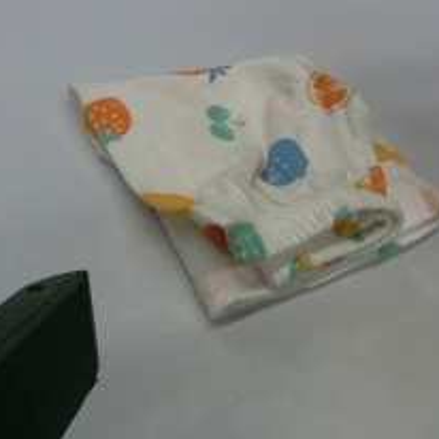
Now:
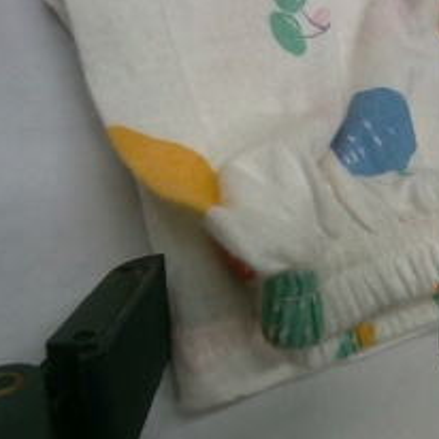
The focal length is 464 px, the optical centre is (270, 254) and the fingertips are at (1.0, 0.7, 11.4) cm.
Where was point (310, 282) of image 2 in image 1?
[250, 227]
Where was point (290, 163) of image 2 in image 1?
[230, 183]
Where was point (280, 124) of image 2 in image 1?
[225, 171]
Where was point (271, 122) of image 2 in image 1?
[221, 172]
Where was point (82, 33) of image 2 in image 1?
[118, 161]
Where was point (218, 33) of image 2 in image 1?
[183, 142]
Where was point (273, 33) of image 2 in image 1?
[213, 134]
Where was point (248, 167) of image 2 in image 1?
[209, 191]
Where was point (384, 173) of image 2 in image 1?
[294, 180]
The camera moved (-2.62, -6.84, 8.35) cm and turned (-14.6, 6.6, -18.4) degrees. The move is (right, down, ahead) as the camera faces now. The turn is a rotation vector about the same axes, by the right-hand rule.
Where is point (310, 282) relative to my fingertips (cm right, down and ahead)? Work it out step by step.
Same point in image 1: (250, 227)
Lens distortion: small
Corrected for the turn = (250, 227) rotated by (14.6, -6.6, 18.4) degrees = (224, 91)
Shift in y = 91 − 282 = -191 px
Pixels from centre = 91 − 254 = -163 px
Depth = (focal length × move down − pixels from centre × move ahead) ÷ shift = (464 × (-6.84) − (-163) × 8.35) ÷ (-191) = (-3173.76 − (-1361.05)) ÷ (-191) = -1812.71 ÷ (-191) = 9.5 cm
Right of the camera = (x − centre x) × depth ÷ focal length = (310 − 270) × 9.5 ÷ 464 = 0.8 cm
Down from the camera = (y − centre y) × depth ÷ focal length = (282 − 254) × 9.5 ÷ 464 = 0.6 cm
From the fingertips = (right, down, depth) − fingertips = (0.8, 0.6, 9.5) − (1.0, 0.7, 11.4) = (-0.2, -0.1, -1.9) cm
Would the fingertips close on that exact spot? yes
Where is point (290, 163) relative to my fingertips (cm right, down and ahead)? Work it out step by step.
Same point in image 1: (230, 183)
Lens distortion: small
Corrected for the turn = (230, 183) rotated by (14.6, -6.6, 18.4) degrees = (218, 35)
Shift in y = 35 − 163 = -128 px
Pixels from centre = 35 − 254 = -219 px
Depth = (focal length × move down − pixels from centre × move ahead) ÷ shift = (464 × (-6.84) − (-219) × 8.35) ÷ (-128) = (-3173.76 − (-1828.65)) ÷ (-128) = -1345.11 ÷ (-128) = 10.5 cm
Right of the camera = (x − centre x) × depth ÷ focal length = (290 − 270) × 10.5 ÷ 464 = 0.5 cm
Down from the camera = (y − centre y) × depth ÷ focal length = (163 − 254) × 10.5 ÷ 464 = -2.1 cm
From the fingertips = (right, down, depth) − fingertips = (0.5, -2.1, 10.5) − (1.0, 0.7, 11.4) = (-0.5, -2.8, -0.9) cm
Would the fingertips close on that exact spot? no
